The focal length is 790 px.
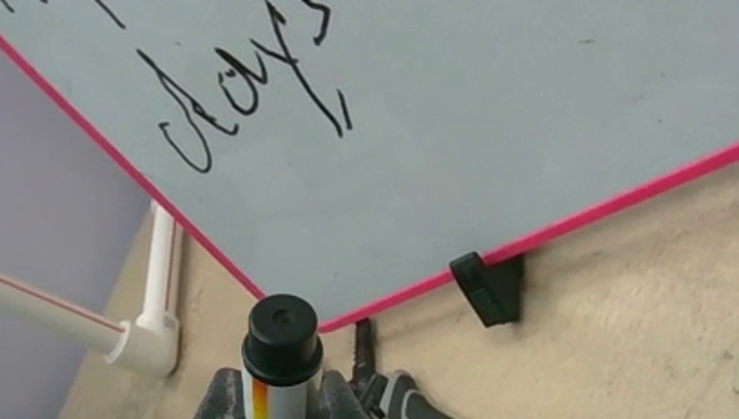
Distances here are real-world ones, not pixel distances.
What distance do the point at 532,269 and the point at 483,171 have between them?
0.059m

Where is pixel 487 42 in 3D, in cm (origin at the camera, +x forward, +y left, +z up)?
(27.1, -3.8, 5.4)

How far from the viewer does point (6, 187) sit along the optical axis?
73.2cm

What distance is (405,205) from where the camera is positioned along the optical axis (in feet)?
1.074

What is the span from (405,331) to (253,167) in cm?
11.0

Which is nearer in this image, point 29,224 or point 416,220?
point 416,220

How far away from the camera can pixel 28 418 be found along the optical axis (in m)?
0.737

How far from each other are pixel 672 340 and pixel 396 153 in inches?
4.72

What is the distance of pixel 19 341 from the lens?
0.734 meters

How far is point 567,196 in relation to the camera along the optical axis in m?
0.296

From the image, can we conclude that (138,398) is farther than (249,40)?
Yes

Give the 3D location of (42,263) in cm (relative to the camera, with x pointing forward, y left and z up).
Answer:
(74.8, 32.2, -5.3)

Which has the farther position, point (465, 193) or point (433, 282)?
point (433, 282)

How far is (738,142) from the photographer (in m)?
0.260

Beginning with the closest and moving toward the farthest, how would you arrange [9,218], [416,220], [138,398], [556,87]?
[556,87], [416,220], [138,398], [9,218]

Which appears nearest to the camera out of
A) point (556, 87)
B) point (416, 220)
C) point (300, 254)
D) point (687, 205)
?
point (556, 87)

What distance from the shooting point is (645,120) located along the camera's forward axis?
10.51 inches

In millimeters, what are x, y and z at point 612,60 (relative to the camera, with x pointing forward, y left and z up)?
(258, -74, 45)

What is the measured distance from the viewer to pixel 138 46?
1.082 feet

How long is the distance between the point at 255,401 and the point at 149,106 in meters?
0.266

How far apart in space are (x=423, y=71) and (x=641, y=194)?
0.086 metres

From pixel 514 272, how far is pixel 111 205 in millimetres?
558

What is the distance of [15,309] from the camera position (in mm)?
497
